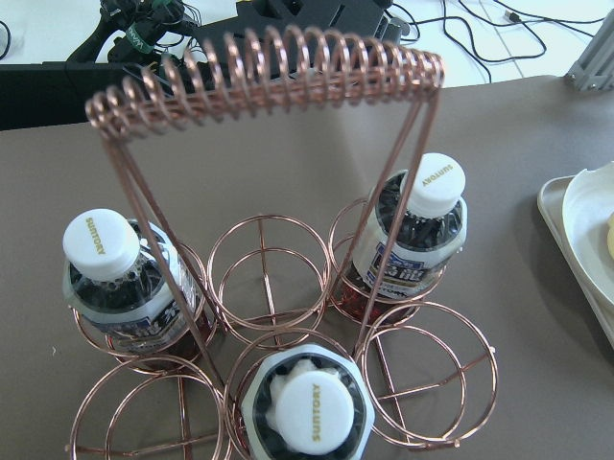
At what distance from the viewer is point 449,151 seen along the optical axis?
515 millimetres

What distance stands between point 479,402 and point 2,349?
0.416 meters

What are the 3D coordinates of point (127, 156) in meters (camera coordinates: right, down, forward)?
(-0.050, -0.021, 0.123)

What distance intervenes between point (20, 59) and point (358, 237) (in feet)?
2.399

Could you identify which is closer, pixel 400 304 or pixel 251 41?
pixel 251 41

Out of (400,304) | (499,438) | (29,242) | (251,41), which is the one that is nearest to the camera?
(251,41)

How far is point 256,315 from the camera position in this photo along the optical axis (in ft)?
1.358

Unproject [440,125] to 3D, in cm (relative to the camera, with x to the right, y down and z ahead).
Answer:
(16.0, -12.9, 53.5)

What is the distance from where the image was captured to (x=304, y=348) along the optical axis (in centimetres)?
22.1

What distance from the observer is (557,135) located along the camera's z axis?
535 millimetres

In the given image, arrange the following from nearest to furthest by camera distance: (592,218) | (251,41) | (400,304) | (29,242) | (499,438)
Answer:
(251,41) → (400,304) → (499,438) → (29,242) → (592,218)

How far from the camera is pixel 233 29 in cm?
57.6

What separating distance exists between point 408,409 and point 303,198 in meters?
0.229

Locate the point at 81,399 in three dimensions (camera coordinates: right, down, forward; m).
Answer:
(-0.189, 0.139, 0.371)

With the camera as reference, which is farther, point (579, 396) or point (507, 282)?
point (507, 282)

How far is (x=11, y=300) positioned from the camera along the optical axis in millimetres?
408

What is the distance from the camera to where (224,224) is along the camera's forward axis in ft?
1.506

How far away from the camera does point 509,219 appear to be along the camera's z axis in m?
0.475

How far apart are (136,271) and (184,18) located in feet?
1.737

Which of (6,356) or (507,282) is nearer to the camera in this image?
(6,356)

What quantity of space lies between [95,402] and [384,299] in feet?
0.840

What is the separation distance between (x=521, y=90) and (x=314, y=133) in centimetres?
27.8

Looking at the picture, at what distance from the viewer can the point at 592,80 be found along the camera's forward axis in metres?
0.560
